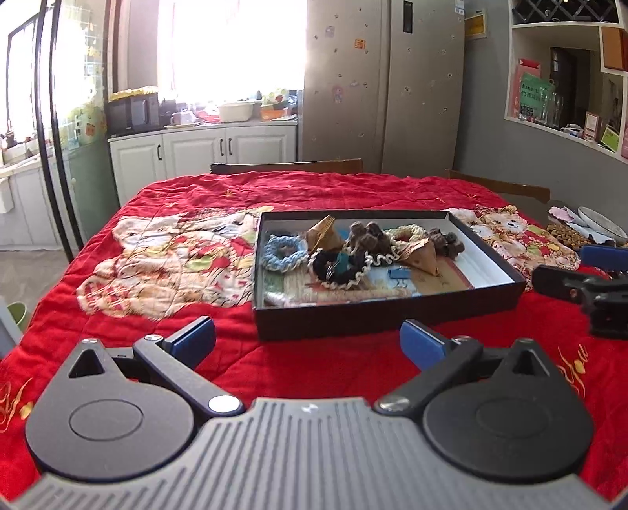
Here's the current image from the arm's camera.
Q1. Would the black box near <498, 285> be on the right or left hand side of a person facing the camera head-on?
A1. left

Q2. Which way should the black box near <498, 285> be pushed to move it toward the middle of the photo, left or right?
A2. left

